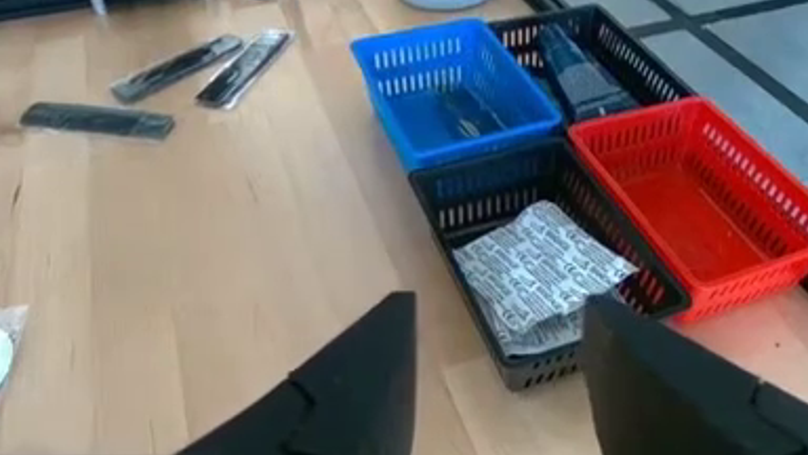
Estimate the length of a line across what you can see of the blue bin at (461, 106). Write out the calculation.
Actual span ≈ 11.7 cm
Edge pixels: (375, 108), (522, 71)
Apparent span = √((522 − 375)² + (108 − 71)²) = 152 px
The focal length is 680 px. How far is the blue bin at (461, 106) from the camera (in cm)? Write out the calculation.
Distance from the camera = focal length × actual span / apparent span = 680 × 11.7 / 152 = 52.3 cm
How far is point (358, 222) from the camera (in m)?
0.478
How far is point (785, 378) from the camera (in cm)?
38.8
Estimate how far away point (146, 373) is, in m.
0.391
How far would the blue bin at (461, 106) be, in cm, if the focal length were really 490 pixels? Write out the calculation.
Distance from the camera = focal length × actual span / apparent span = 490 × 11.7 / 152 = 37.7 cm
